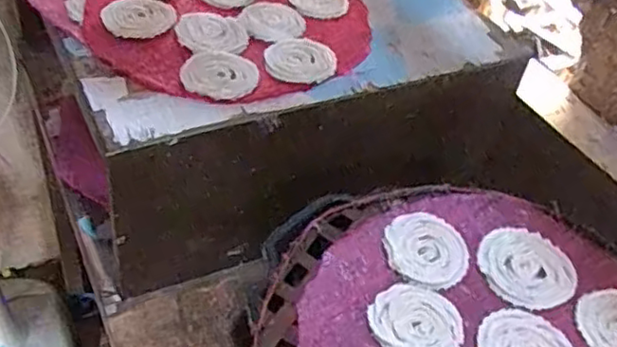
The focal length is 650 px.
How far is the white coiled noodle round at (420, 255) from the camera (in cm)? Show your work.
Opposite edges: (385, 250), (468, 250)
Actual size ≈ 7.5 cm
Apparent size = 468 − 385 = 83 px
Distance from the camera = focal length × actual size ÷ apparent size = 650 × 7.5 ÷ 83 = 58.7 cm
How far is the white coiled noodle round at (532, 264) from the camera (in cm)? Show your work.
Opposite edges: (479, 269), (575, 269)
Actual size ≈ 8.6 cm
Apparent size = 575 − 479 = 96 px
Distance from the camera = focal length × actual size ÷ apparent size = 650 × 8.6 ÷ 96 = 58.2 cm
